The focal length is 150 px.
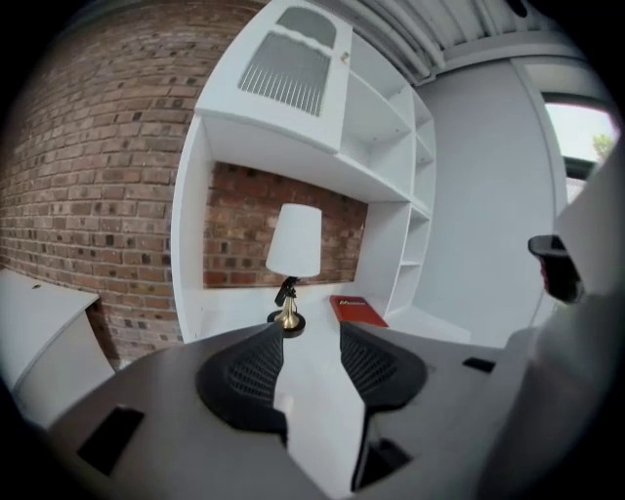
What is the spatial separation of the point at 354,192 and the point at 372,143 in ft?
1.12

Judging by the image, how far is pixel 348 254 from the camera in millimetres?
825

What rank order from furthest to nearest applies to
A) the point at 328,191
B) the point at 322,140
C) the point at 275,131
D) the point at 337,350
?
the point at 328,191 → the point at 337,350 → the point at 322,140 → the point at 275,131

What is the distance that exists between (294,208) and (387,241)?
464 mm

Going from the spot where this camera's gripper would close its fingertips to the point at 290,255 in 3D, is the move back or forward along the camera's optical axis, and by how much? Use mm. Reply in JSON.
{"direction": "forward", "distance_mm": 250}

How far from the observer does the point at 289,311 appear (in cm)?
45.1

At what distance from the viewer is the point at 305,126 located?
9.69 inches

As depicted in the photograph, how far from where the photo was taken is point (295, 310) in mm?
558

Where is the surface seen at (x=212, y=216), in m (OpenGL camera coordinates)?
(-0.363, 0.120, -0.471)

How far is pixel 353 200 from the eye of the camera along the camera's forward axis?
2.502ft

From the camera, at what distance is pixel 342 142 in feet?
1.90

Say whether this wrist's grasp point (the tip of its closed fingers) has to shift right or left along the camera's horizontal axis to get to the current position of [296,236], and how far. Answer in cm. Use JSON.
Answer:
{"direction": "left", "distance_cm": 4.7}

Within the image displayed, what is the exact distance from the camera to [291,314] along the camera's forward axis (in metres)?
0.45

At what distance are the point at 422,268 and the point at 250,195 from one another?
0.93m

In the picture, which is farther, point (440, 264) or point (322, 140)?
point (440, 264)

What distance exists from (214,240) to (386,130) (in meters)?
0.87

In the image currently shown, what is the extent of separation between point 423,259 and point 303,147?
80.2 centimetres

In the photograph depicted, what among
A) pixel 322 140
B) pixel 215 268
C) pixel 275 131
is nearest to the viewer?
pixel 275 131

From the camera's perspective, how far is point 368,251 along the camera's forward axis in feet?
2.32

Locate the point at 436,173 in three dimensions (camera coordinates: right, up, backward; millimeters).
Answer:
(704, 432, -636)

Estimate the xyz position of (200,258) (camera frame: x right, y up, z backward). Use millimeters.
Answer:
(-342, -28, -390)

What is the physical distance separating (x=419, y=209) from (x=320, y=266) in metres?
0.55

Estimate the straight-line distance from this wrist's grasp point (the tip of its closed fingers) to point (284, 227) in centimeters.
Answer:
28.8

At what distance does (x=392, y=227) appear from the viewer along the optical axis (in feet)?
1.96

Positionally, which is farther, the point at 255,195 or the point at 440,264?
the point at 440,264

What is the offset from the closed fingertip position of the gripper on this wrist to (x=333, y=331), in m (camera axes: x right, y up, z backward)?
(0.067, -0.235, -0.362)
